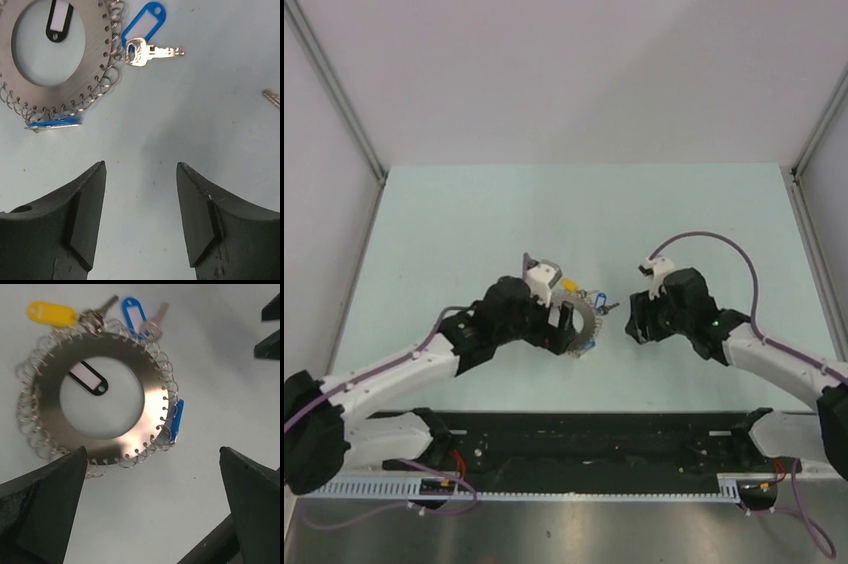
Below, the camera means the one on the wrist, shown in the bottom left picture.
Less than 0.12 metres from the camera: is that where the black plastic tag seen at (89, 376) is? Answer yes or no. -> No
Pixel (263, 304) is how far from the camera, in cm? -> About 29.2 centimetres
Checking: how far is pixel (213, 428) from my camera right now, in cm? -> About 26.9 centimetres
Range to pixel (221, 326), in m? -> About 0.278 metres
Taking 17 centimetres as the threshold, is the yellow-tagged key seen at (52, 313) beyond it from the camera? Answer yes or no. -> Yes
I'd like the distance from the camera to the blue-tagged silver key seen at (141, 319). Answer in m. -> About 0.259 metres
